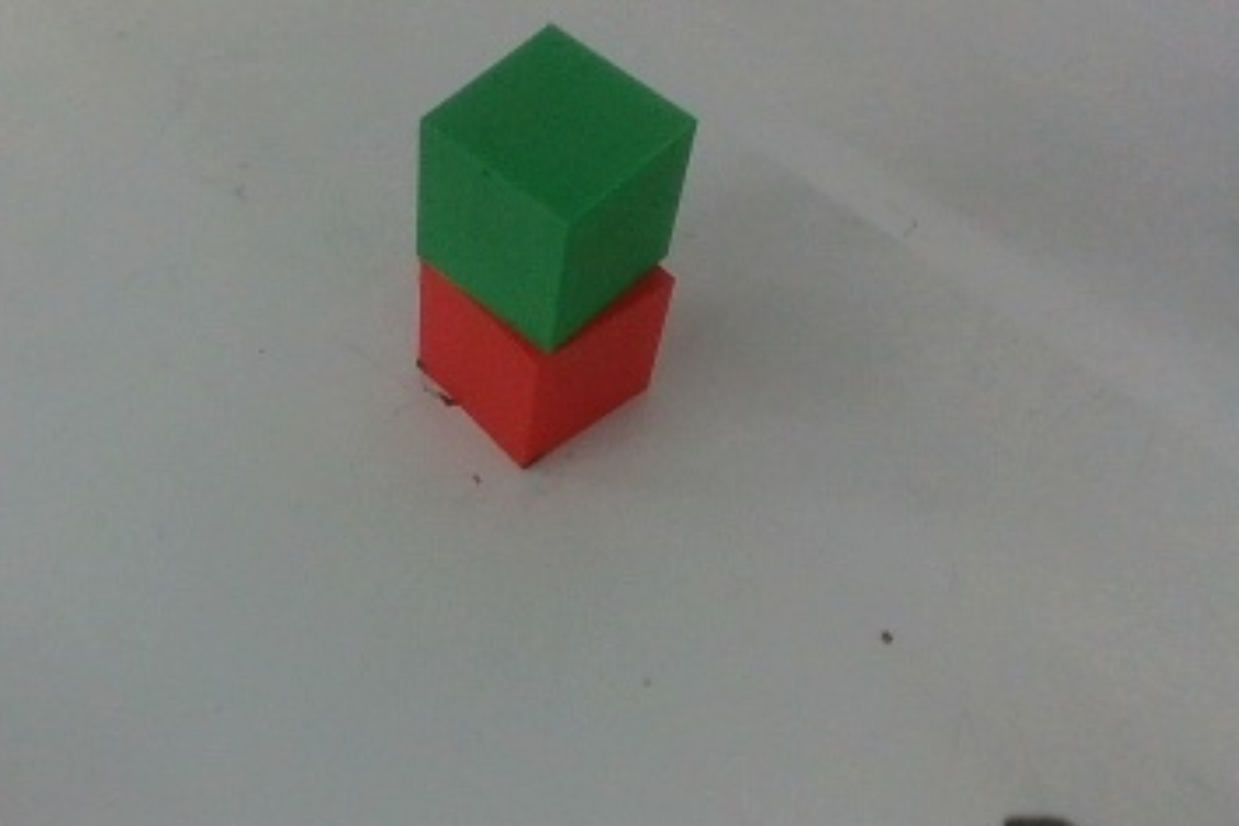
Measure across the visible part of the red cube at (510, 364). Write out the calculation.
True size ~ 6.8 cm
Edges: (420, 363), (651, 366)
Size in the image = sqrt((651 - 420)**2 + (366 - 363)**2) = 231 px
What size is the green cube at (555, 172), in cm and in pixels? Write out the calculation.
True size ~ 6.7 cm
Edges: (467, 288), (628, 76)
Size in the image = sqrt((628 - 467)**2 + (288 - 76)**2) = 266 px
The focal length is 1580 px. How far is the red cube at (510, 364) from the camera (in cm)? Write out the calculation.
Depth = focal length * true size / size in the image = 1580 * 6.8 / 231 = 46.5 cm
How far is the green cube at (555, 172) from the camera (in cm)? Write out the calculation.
Depth = focal length * true size / size in the image = 1580 * 6.7 / 266 = 39.8 cm
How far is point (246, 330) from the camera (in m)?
0.487
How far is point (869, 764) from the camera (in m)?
0.418
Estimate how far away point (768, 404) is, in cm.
47.6
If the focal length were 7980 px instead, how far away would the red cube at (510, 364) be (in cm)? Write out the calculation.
Depth = focal length * true size / size in the image = 7980 * 6.8 / 231 = 234.9 cm
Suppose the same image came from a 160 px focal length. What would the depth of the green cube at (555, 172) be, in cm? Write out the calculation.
Depth = focal length * true size / size in the image = 160 * 6.7 / 266 = 4.0 cm
